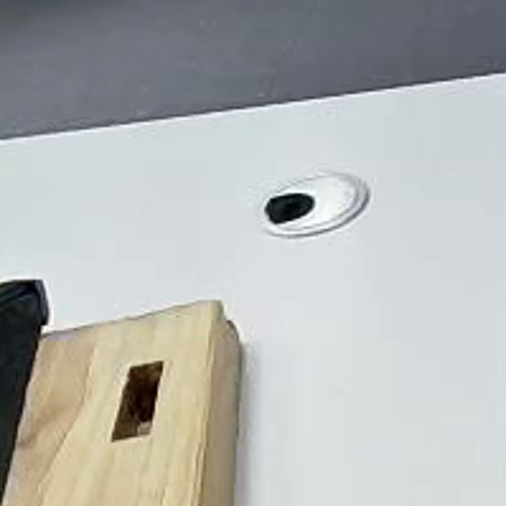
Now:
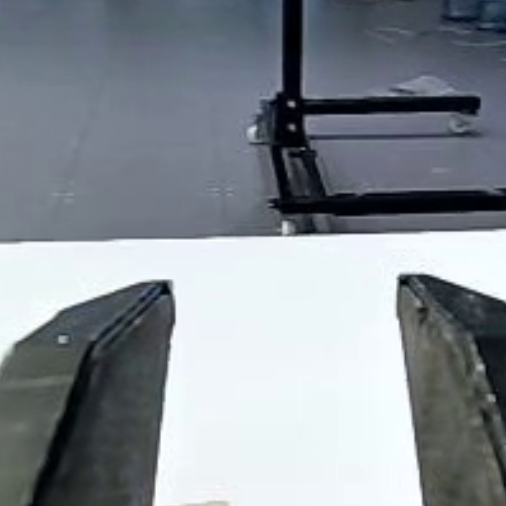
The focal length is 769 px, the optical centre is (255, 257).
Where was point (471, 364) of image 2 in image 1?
on the gripper
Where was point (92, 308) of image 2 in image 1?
on the gripper
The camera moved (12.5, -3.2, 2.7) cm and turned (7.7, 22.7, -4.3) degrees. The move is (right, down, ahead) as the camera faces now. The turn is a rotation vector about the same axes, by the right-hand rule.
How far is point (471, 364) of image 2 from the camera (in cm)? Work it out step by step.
Same point in image 1: it moves with the camera, so can't triangulate
Depth by eye ≈ 7.2 cm
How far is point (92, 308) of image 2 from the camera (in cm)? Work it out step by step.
Same point in image 1: it moves with the camera, so can't triangulate
Depth by eye ≈ 8.4 cm
